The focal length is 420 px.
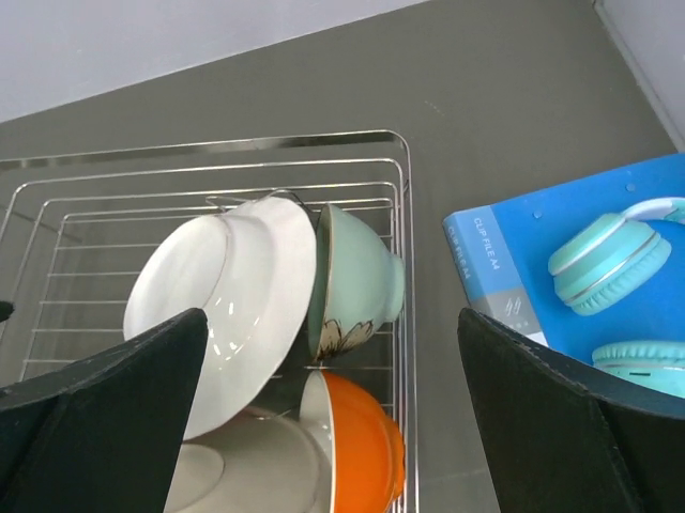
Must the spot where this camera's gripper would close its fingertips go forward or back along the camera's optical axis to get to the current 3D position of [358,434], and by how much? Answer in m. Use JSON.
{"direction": "forward", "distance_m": 0.100}

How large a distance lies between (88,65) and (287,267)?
44.0 cm

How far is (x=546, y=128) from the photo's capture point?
1.418ft

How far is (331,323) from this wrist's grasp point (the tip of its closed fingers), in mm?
119

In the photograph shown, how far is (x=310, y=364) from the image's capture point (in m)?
0.387

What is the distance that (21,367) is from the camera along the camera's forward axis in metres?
0.436

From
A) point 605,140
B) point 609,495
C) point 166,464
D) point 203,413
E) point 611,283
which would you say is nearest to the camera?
point 609,495

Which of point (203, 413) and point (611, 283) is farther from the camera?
point (611, 283)

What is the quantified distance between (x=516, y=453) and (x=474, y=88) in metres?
0.446

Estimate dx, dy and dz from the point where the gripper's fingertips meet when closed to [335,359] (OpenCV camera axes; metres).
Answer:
(-0.003, 0.071, 0.236)

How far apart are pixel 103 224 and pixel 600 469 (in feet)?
1.727

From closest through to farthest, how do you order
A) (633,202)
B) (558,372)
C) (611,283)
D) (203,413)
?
1. (558,372)
2. (203,413)
3. (611,283)
4. (633,202)

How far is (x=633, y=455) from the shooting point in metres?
0.062

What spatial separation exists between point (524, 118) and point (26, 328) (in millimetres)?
582

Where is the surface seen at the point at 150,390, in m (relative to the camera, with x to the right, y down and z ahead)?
(-0.048, 0.033, 0.104)

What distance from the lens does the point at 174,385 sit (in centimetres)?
11.9

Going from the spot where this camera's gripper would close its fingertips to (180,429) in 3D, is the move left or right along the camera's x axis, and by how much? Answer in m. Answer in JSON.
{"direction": "left", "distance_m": 0.044}

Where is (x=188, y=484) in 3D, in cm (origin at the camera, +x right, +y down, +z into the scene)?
(-9.3, 13.7, 25.3)

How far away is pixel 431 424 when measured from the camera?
13.93 inches

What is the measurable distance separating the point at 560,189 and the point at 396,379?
237mm

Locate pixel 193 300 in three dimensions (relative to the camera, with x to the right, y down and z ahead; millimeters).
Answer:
(-104, 29, 293)

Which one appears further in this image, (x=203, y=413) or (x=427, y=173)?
(x=427, y=173)

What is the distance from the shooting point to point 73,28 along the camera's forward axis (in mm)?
474

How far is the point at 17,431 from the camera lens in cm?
6.1

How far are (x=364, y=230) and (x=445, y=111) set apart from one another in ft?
0.774

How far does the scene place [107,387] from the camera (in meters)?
0.085

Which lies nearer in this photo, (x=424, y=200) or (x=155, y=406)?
(x=155, y=406)
